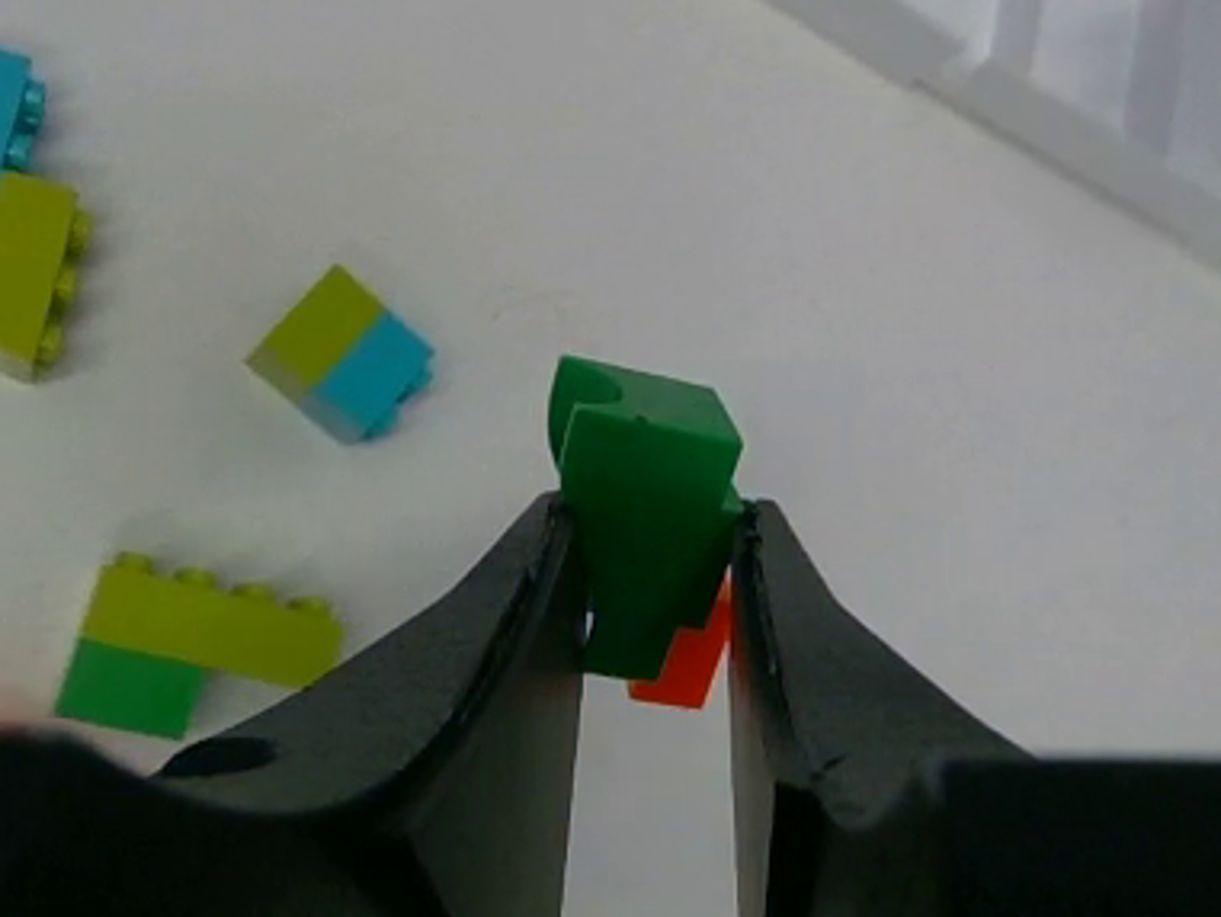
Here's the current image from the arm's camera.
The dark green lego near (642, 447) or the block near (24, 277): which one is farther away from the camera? the block
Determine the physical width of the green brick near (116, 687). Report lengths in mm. 18 mm
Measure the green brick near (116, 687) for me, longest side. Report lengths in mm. 31 mm
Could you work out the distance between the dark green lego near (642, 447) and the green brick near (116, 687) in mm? 237 mm
